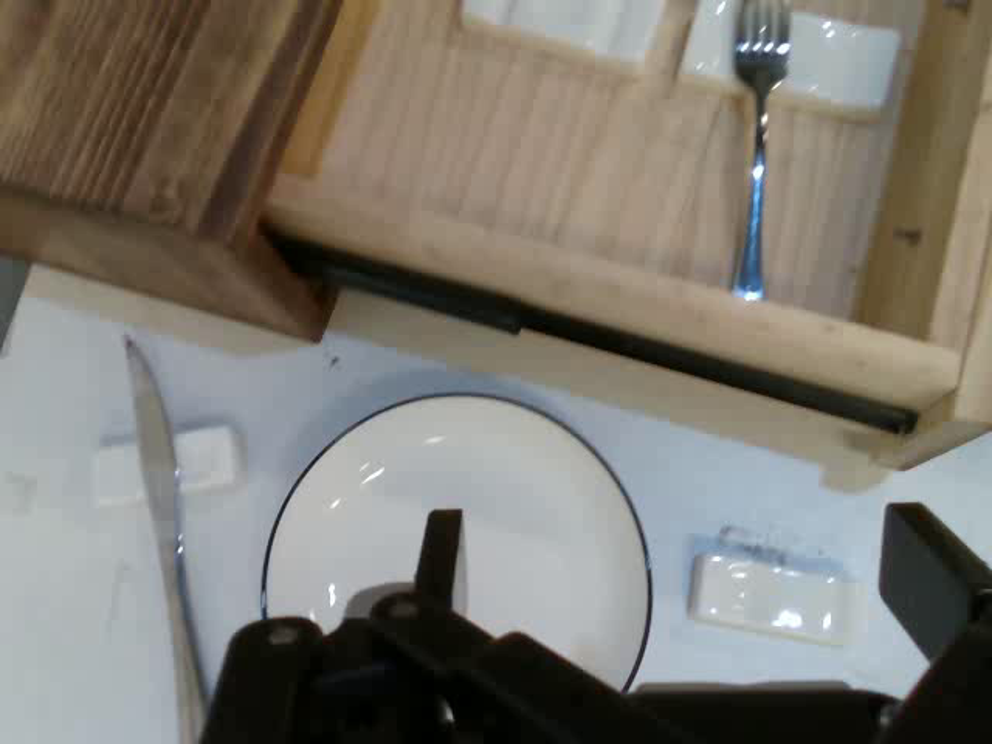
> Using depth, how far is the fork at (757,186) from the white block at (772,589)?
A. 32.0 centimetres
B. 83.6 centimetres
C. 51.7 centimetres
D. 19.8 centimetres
D. 19.8 centimetres
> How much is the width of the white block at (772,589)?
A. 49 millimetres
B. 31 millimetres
B. 31 millimetres
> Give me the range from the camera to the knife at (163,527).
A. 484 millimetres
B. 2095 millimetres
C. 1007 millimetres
A. 484 millimetres
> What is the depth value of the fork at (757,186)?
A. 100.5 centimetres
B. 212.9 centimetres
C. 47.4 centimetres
C. 47.4 centimetres
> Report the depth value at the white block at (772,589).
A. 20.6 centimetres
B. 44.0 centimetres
B. 44.0 centimetres
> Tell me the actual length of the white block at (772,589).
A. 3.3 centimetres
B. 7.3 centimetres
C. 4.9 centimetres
B. 7.3 centimetres
